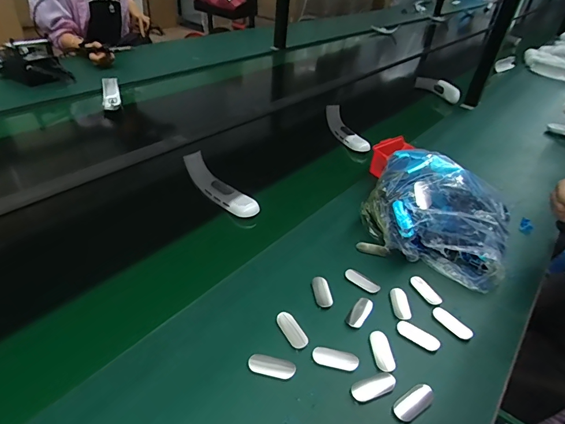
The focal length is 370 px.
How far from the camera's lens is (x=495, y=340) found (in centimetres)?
52.4

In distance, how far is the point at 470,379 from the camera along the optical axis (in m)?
0.472

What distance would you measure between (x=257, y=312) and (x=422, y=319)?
237 millimetres

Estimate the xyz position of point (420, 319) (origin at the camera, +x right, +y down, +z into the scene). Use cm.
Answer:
(19.9, 15.6, 53.2)

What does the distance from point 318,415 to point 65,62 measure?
1352mm

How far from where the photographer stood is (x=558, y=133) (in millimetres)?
1057

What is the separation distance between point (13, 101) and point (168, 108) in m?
0.606

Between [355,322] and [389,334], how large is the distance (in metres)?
0.049

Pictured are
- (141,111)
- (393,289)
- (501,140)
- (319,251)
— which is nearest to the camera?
(393,289)

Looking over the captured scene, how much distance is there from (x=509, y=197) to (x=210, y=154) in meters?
1.255

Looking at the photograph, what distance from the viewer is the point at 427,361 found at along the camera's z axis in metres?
0.484

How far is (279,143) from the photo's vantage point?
1.674 meters

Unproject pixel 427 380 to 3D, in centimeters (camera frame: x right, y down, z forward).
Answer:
(18.1, 21.1, 46.0)

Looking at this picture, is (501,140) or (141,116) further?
(141,116)

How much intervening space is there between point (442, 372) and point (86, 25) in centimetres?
159.7

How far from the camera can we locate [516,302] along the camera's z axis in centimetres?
59.5

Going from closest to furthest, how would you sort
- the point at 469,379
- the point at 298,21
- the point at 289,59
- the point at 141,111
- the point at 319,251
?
the point at 469,379
the point at 319,251
the point at 141,111
the point at 298,21
the point at 289,59

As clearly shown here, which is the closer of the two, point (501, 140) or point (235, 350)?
point (235, 350)

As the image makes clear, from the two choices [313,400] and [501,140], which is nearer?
[313,400]

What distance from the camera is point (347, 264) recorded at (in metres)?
0.610

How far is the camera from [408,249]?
23.42 inches

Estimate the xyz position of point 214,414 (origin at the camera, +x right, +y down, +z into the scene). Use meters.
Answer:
(-0.077, 0.231, 0.420)

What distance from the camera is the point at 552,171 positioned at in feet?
2.946
